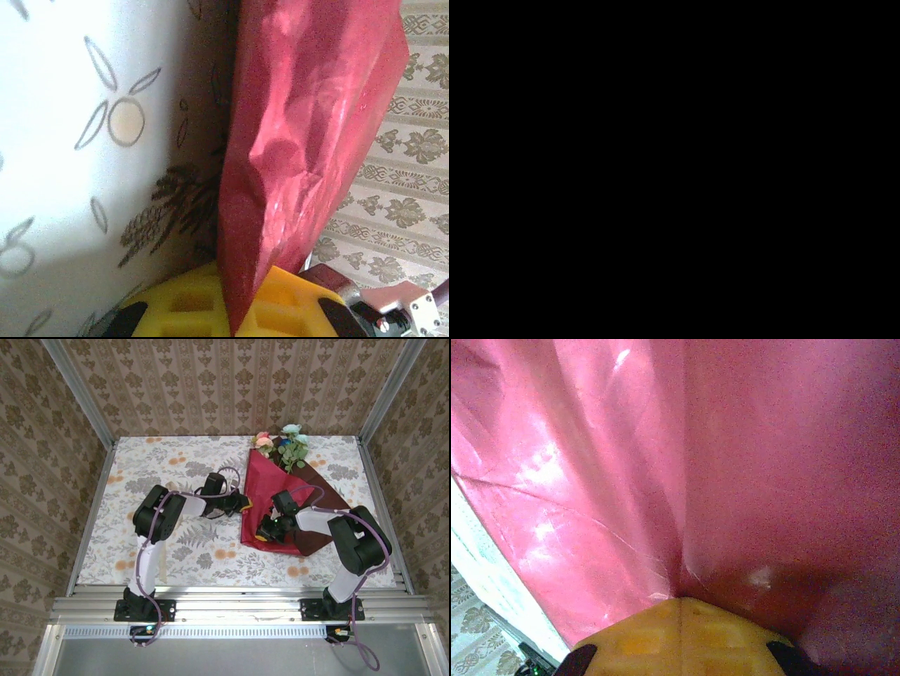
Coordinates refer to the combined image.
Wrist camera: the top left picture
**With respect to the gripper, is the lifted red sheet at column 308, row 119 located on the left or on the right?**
That's right.

